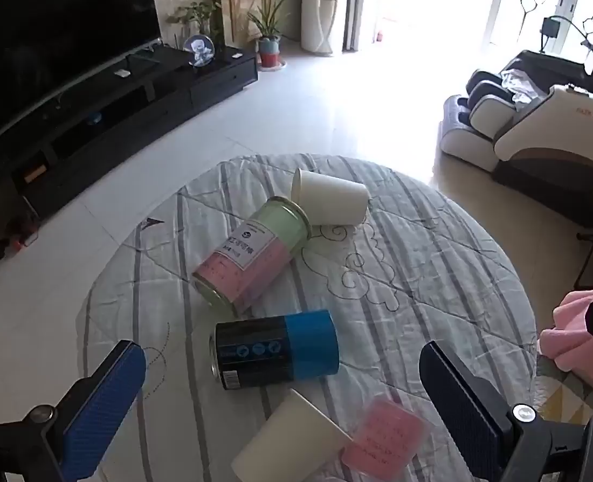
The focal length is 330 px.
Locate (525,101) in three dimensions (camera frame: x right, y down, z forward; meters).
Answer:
(1.150, -0.698, 1.260)

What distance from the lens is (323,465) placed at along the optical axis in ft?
0.850

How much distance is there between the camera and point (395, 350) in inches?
13.09

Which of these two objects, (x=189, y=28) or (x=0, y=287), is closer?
(x=0, y=287)

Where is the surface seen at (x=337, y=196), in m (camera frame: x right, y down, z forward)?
(0.048, -0.052, 0.387)

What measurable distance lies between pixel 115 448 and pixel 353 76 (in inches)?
96.25

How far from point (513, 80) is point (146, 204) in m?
2.058

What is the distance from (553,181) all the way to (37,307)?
8.270ft

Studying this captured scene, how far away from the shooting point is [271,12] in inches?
76.00

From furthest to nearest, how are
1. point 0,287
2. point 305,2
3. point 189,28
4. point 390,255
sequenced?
point 305,2
point 189,28
point 0,287
point 390,255

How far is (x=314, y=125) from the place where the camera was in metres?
1.745

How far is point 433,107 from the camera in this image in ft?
6.519

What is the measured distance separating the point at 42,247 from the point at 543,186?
2.535m

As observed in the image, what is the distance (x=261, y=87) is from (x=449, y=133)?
3.937ft

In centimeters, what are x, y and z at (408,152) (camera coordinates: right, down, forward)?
(60.2, -46.9, 166.2)

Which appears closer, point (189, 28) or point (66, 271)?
point (66, 271)

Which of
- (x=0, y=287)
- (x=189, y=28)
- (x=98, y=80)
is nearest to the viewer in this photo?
(x=0, y=287)

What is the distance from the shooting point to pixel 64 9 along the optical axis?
94.3cm

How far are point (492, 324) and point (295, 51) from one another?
2.652m

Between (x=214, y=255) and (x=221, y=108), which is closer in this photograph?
(x=214, y=255)

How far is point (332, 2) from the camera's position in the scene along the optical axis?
6.675 ft

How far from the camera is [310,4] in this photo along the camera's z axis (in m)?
2.087

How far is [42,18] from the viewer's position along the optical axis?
2.909 feet
